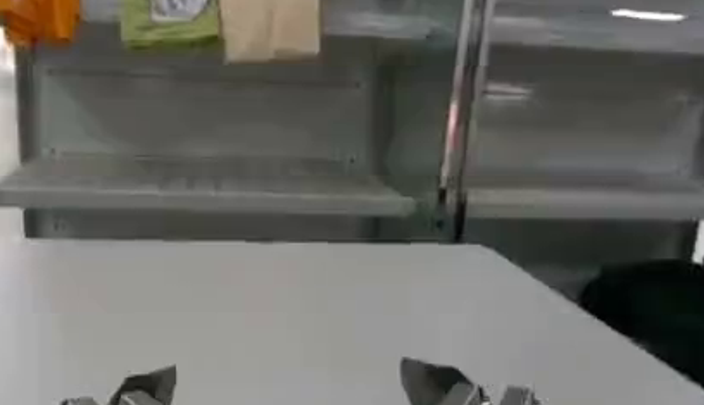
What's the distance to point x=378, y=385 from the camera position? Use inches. Roughly 14.8 inches
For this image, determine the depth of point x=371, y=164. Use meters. Roughly 1.595 meters
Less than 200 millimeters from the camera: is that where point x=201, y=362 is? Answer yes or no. No
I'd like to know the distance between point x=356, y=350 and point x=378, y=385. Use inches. Roughly 1.9 inches
